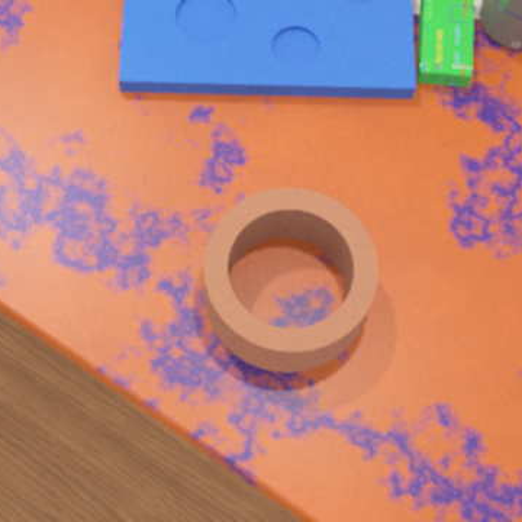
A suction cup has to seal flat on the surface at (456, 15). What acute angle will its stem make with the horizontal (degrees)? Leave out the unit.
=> 90
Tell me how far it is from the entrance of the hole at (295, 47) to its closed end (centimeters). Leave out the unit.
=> 0.5
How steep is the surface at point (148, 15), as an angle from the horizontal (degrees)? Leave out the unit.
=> 0
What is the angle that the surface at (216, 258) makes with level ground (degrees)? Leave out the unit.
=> 0
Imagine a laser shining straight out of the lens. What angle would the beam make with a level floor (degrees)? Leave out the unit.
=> 70
